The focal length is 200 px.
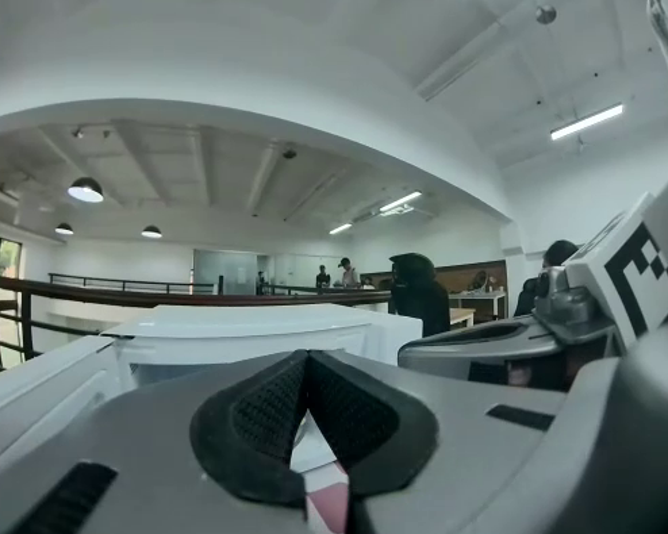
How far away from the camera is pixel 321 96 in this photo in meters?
1.40

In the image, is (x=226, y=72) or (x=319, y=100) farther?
(x=319, y=100)

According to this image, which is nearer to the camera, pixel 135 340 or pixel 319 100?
pixel 135 340

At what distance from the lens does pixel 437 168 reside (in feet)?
6.98

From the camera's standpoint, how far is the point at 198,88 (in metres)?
0.89

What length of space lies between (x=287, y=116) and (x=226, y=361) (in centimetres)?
157.0

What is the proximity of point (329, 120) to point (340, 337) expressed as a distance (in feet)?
5.52

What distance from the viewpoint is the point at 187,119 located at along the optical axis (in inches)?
38.77

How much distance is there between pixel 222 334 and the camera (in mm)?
217

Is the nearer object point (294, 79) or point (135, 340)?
point (135, 340)

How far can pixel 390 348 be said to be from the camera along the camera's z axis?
31.0 centimetres

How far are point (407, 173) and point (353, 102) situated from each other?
3.048 ft

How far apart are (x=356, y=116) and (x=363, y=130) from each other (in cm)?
15.3

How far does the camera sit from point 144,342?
0.16 m

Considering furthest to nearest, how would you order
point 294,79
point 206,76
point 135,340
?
point 294,79, point 206,76, point 135,340

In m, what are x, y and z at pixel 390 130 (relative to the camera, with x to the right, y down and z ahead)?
(0.596, -1.343, 1.776)

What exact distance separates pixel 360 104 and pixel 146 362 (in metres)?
2.25

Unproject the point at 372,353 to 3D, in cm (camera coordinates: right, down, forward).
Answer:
(6.2, 13.6, 31.3)

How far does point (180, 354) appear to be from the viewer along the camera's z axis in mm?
183

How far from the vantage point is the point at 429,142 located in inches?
83.47

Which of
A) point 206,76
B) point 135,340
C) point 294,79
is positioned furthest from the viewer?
point 294,79

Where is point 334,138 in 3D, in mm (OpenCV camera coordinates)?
(28, -1027, 1459)

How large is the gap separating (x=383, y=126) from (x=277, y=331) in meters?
2.15
